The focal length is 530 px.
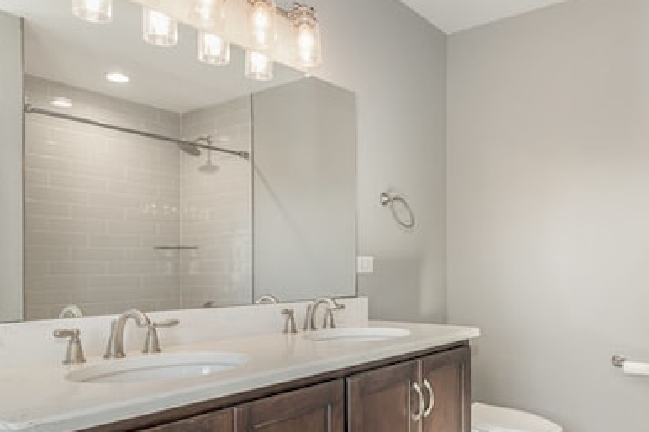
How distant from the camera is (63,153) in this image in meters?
1.56

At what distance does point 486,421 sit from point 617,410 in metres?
0.68

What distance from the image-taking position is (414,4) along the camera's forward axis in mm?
2856

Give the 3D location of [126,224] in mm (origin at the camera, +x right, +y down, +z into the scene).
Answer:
(-584, 33, 1672)

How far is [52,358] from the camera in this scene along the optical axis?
4.71 feet

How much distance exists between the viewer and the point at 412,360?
1.71m

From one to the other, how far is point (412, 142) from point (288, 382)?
1.84 m

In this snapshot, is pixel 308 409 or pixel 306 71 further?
pixel 306 71

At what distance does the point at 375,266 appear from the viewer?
2.56 meters

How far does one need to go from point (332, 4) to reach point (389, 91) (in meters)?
0.51

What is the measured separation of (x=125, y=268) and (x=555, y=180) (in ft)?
6.80

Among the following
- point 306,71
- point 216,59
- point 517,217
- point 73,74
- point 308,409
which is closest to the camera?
point 308,409

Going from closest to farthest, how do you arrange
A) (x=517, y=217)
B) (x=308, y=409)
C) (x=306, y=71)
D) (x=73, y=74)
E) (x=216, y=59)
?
(x=308, y=409)
(x=73, y=74)
(x=216, y=59)
(x=306, y=71)
(x=517, y=217)

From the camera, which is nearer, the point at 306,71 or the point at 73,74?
the point at 73,74

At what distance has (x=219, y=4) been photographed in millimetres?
1877

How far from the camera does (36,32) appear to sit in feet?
5.05

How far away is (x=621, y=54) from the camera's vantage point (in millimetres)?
2500

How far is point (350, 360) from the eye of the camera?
4.77 feet

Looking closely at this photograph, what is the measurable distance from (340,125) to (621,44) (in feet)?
4.65

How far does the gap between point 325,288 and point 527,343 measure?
1.19m

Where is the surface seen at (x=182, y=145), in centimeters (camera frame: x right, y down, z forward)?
(-45, -22, 182)

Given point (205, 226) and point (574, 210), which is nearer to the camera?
point (205, 226)

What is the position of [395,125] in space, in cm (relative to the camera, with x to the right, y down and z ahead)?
(38, -46, 275)
